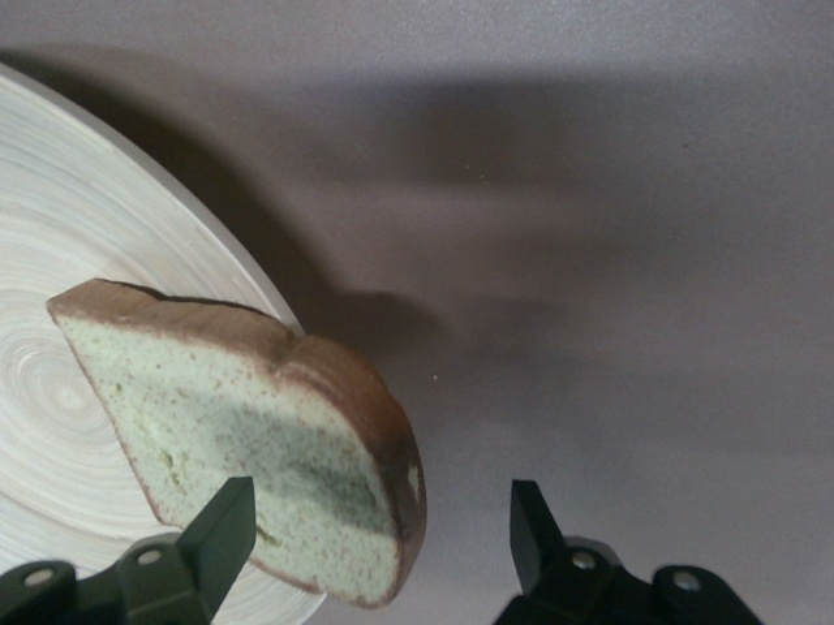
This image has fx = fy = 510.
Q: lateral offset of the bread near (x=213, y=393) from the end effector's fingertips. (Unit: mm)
Left: 56 mm
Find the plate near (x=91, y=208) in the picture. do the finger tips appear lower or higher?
Lower
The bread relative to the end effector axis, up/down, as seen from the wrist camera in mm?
Up: 34 mm
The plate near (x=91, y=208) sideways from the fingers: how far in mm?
Left: 105 mm
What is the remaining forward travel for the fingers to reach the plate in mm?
About 25 mm
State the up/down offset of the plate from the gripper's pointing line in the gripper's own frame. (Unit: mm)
Up: 95 mm
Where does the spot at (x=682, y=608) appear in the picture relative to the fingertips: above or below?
Below
